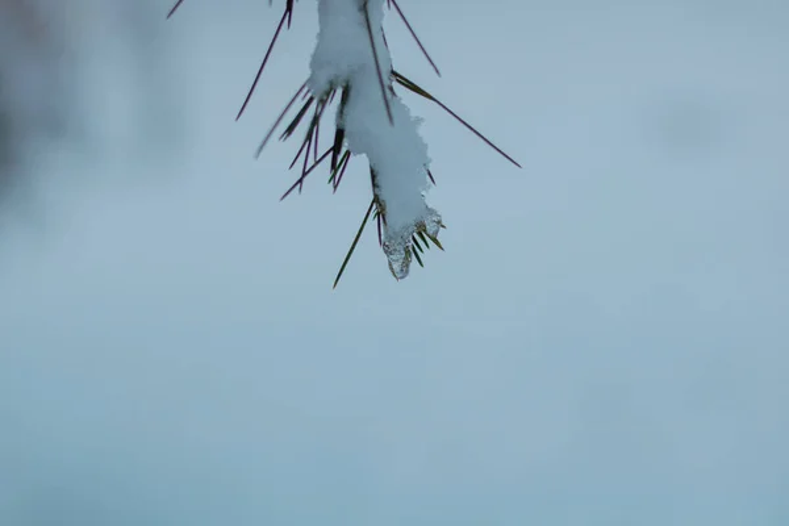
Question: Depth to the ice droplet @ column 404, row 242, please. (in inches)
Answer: ~9.4 inches

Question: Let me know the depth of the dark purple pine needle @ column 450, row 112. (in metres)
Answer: ~0.230 metres

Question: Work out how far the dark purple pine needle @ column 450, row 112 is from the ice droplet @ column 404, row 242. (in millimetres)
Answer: ~34 millimetres

